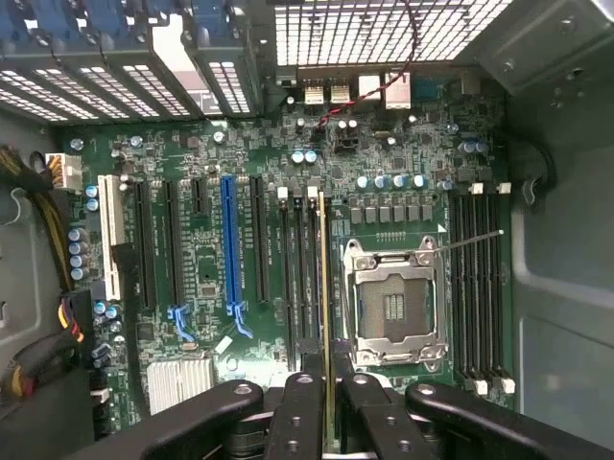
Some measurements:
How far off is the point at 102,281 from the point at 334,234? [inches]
6.7
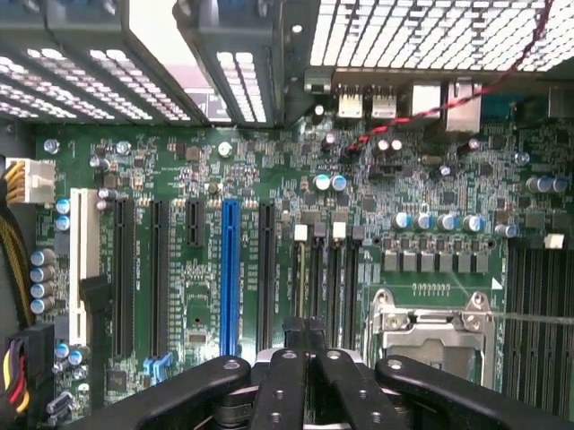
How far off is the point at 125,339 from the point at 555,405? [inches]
9.9
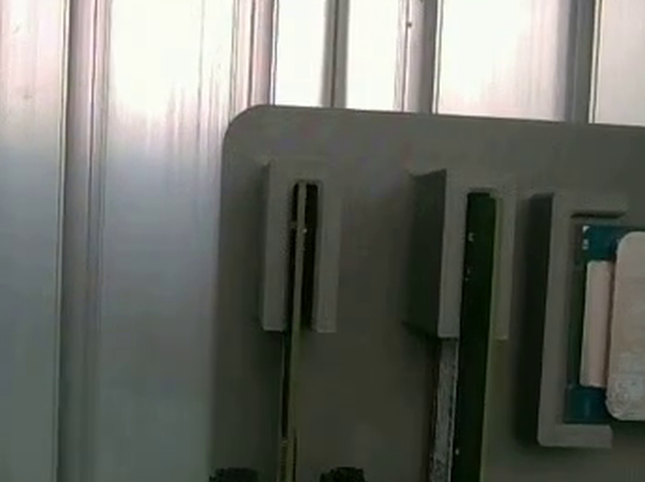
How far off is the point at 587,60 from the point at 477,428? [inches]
3.8
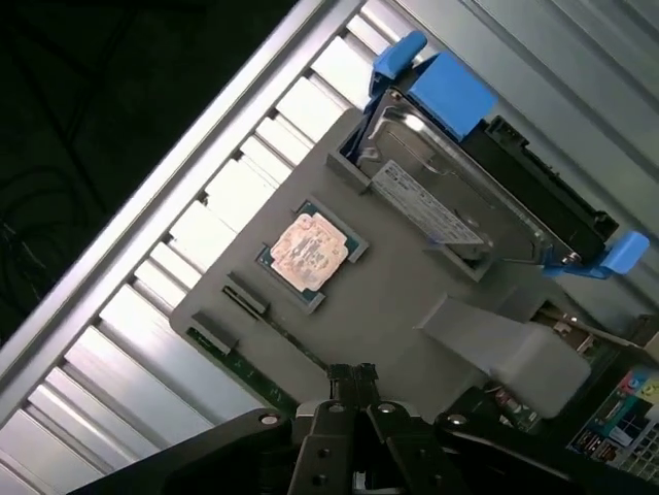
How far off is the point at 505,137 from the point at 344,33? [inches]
7.9
